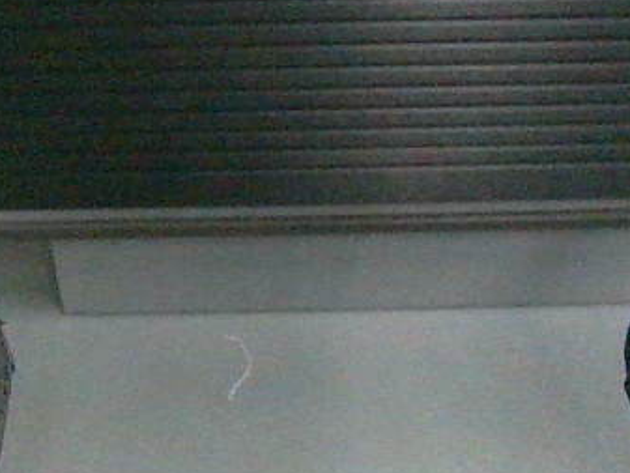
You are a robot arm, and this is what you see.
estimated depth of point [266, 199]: 31.9 inches
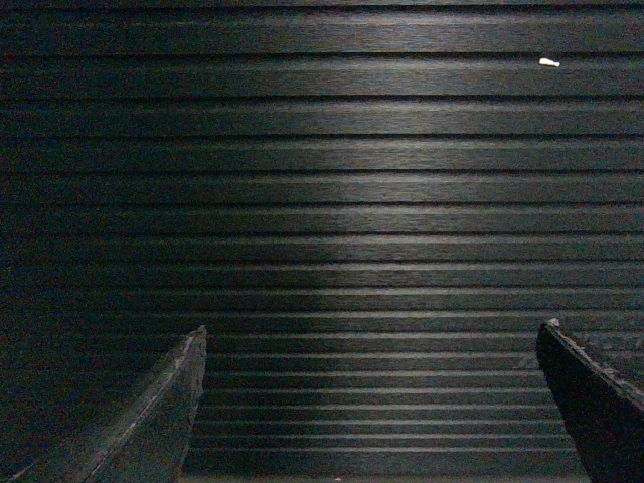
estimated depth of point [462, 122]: 9.9 inches
